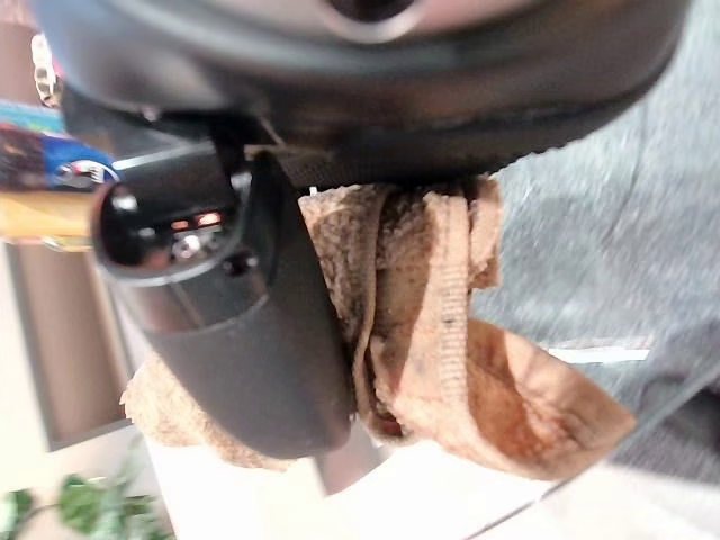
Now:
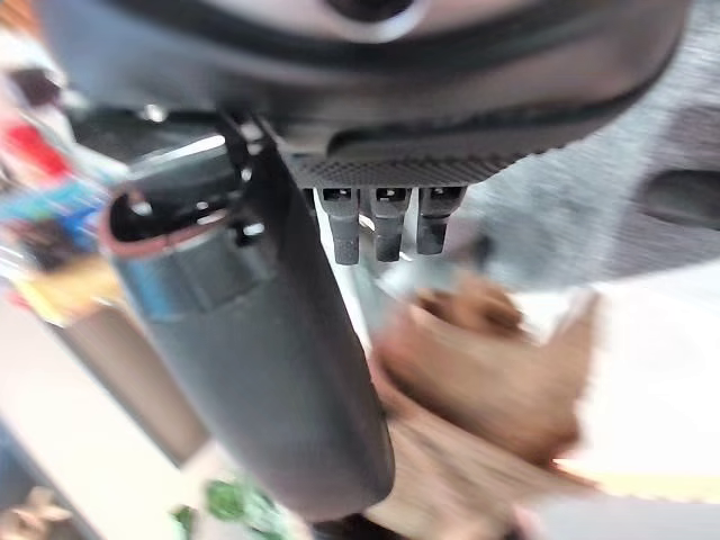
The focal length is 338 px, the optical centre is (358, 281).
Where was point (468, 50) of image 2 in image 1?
on the gripper
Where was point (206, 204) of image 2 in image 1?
moved
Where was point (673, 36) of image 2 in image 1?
on the gripper
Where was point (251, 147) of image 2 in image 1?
on the gripper
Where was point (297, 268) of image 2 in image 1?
on the gripper
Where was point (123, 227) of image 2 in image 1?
on the gripper
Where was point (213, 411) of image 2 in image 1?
on the gripper
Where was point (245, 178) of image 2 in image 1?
on the gripper
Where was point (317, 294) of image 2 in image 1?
on the gripper
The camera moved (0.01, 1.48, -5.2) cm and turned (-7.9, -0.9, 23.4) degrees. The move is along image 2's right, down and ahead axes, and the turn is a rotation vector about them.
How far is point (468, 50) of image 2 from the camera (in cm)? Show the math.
Same point in image 1: it moves with the camera, so can't triangulate
Depth by eye ≈ 4.2 cm
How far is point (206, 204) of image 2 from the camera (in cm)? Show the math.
Same point in image 1: it moved, so can't triangulate
Depth by eye ≈ 5.2 cm
